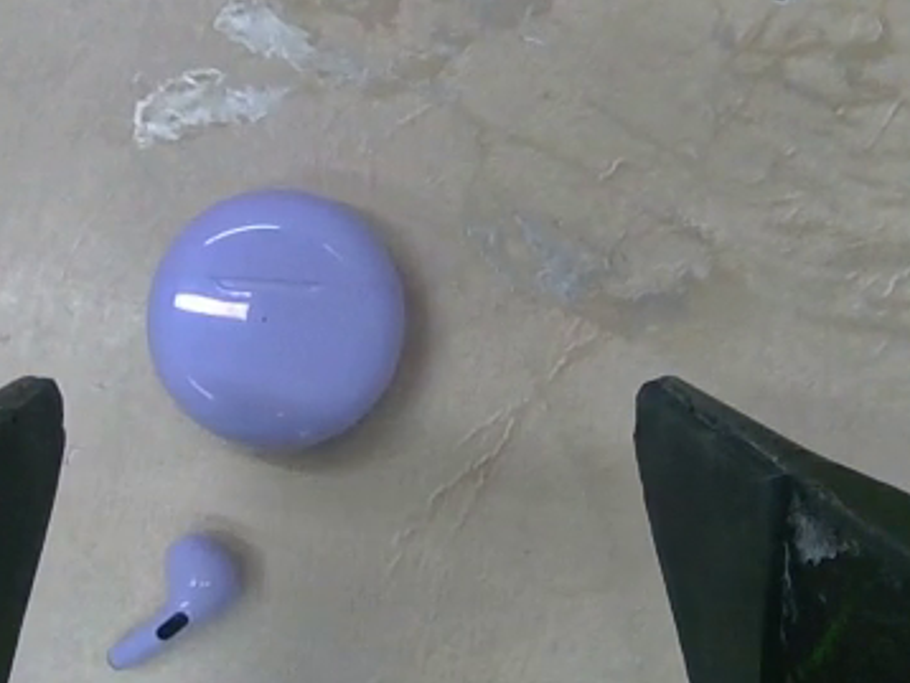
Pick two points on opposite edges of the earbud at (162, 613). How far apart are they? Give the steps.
True size ≈ 3.3 cm
Edges: (111, 665), (225, 552)
Size in the image = √((225 − 111)² + (665 − 552)²) = 161 px
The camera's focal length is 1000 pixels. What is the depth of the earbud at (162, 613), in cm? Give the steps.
Distance = focal length × true size / size in the image = 1000 × 3.3 / 161 = 20.5 cm
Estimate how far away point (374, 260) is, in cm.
18.5
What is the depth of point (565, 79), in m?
0.20
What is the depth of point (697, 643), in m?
0.12
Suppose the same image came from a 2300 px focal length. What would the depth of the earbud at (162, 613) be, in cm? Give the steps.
Distance = focal length × true size / size in the image = 2300 × 3.3 / 161 = 47.1 cm
